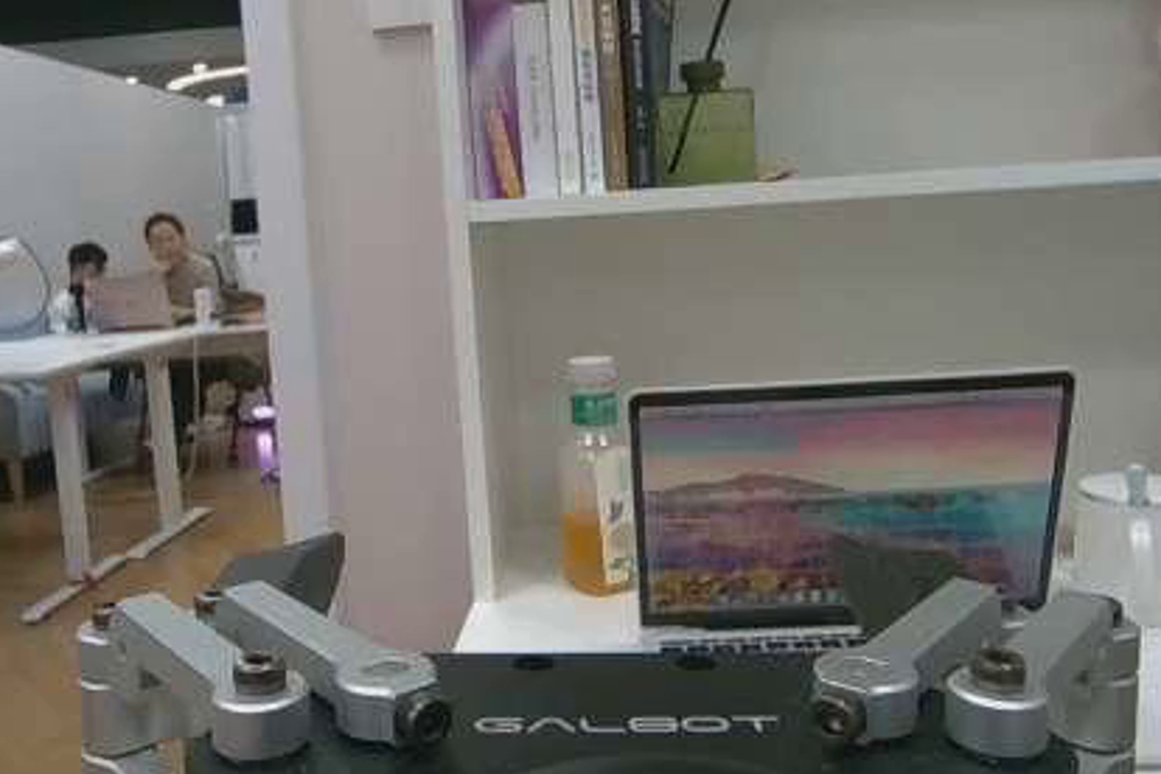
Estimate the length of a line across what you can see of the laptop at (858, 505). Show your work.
Physical span ~ 29.7 cm
Edge pixels: (639, 517), (1062, 494)
Apparent span = sqrt((1062 - 639)**2 + (517 - 494)**2) = 424 px
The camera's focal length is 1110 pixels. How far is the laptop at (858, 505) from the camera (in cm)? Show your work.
Distance from the camera = focal length * physical span / apparent span = 1110 * 29.7 / 424 = 77.8 cm
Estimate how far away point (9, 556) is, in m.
3.879
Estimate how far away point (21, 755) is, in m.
2.364
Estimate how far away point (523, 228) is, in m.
1.158
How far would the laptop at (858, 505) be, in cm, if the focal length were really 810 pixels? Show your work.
Distance from the camera = focal length * physical span / apparent span = 810 * 29.7 / 424 = 56.7 cm
